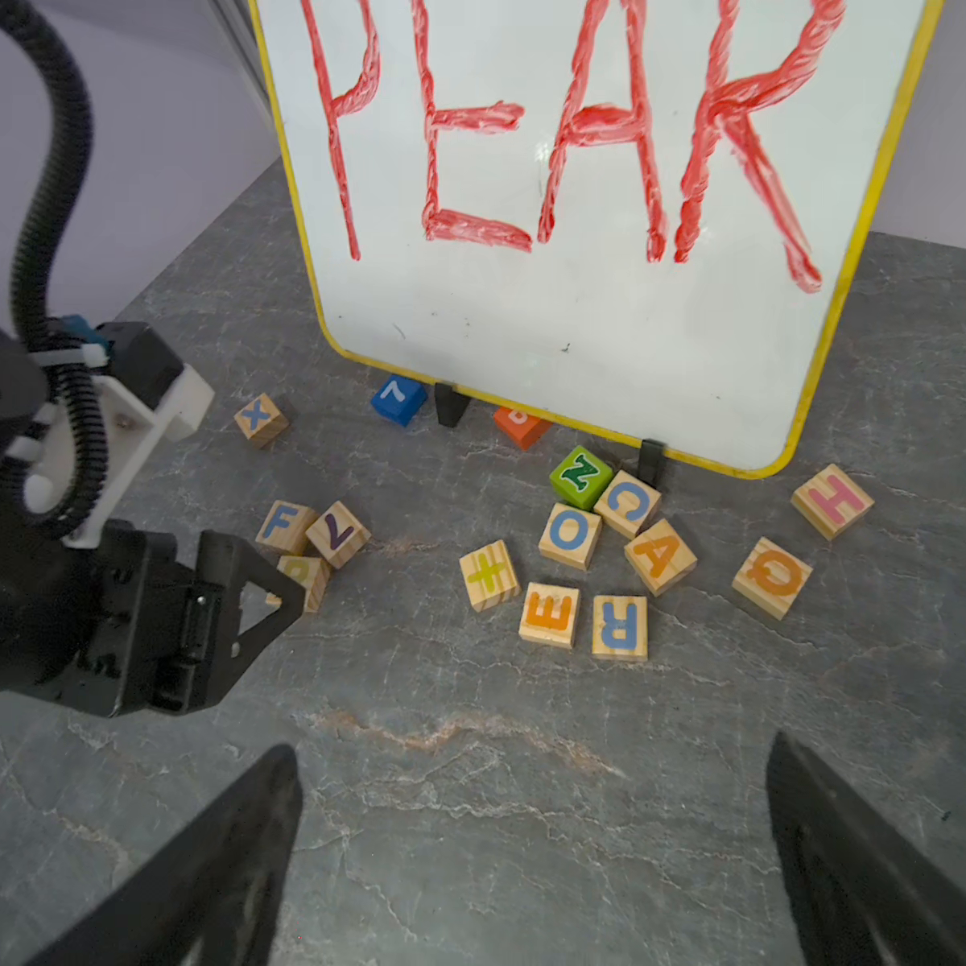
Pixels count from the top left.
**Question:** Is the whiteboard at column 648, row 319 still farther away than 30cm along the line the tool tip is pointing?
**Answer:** No

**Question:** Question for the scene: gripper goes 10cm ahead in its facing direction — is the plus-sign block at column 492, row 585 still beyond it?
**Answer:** Yes

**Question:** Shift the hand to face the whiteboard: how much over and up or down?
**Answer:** Right 6.3cm, up 2.4cm

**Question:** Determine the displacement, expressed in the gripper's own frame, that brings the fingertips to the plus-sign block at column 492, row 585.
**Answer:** Left 2.5cm, down 11.2cm, forward 19.7cm

